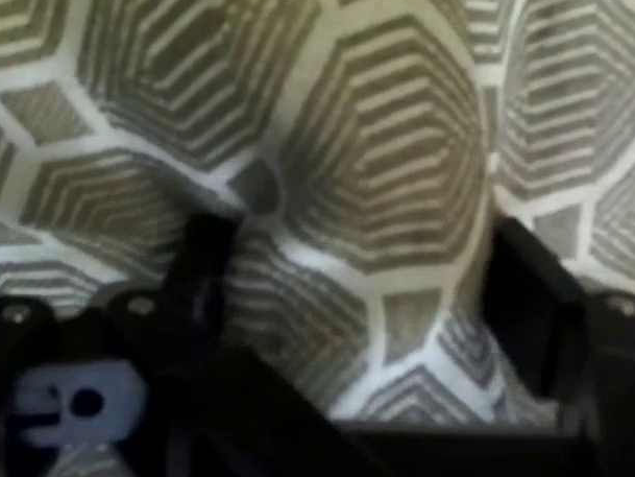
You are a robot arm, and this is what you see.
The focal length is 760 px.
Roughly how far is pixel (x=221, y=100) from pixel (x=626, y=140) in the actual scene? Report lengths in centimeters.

It's about 10.1 centimeters.

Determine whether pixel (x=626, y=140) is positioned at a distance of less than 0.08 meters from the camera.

nope

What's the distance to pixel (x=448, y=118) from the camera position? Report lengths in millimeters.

I'd say 142 millimeters.

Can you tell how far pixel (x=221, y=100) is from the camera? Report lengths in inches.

Pixel (x=221, y=100) sits about 5.2 inches away.

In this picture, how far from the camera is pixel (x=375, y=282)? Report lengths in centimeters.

That's 14.5 centimeters.

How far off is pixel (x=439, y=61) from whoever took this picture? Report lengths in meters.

Its depth is about 0.139 meters.

